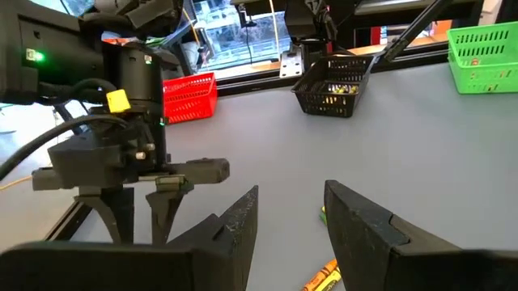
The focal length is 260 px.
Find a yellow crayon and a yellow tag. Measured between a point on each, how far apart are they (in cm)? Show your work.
Yellow crayon: at (333, 278), depth ~ 23.3 cm
Yellow tag: at (119, 105), depth ~ 21.8 cm
Gap in the image plane ~ 23.9 cm
Depth gap = 23.3 - 21.8 = 1.5 cm
Total distance = sqrt(gap in the image plane**2 + depth gap**2) = sqrt(23.9**2 + 1.5**2) = 23.9 cm
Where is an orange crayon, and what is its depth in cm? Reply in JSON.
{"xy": [317, 279], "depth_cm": 23.5}
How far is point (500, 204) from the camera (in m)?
0.26
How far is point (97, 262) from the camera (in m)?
0.04
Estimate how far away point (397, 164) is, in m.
0.34
